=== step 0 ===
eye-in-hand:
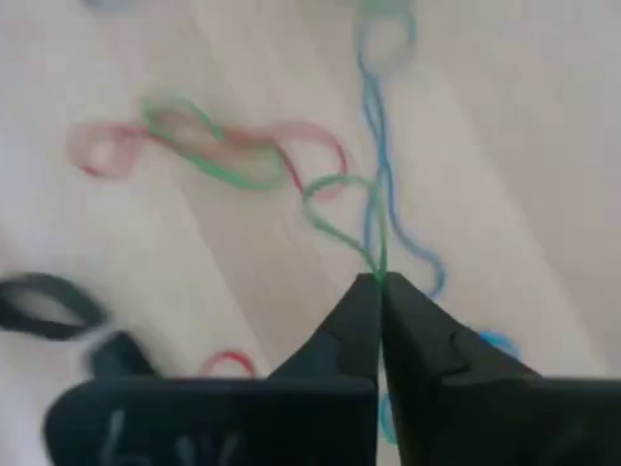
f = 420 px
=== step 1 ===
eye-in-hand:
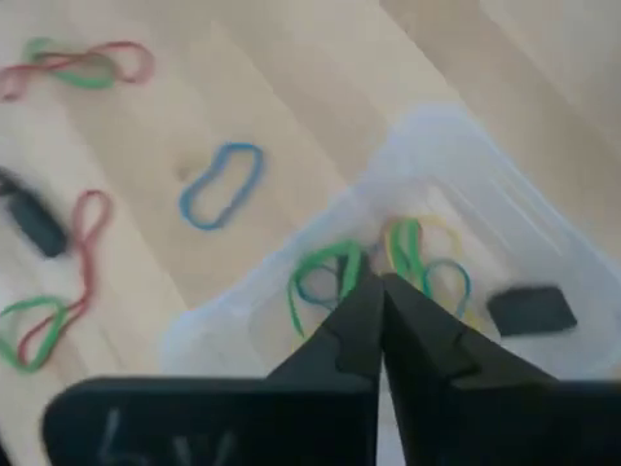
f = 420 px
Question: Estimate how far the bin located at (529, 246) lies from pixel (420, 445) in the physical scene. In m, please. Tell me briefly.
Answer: About 0.213 metres apart.

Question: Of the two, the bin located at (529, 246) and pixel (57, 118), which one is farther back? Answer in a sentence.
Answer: My answer is pixel (57, 118).

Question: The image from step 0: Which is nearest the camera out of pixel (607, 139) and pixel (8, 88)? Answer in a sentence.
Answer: Pixel (607, 139) is in front.

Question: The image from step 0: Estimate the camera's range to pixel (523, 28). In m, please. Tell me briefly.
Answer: 0.193 metres, roughly.

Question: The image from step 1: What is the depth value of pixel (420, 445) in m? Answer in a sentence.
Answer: That's 0.072 metres.

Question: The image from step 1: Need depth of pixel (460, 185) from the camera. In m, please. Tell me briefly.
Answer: 0.261 metres or so.

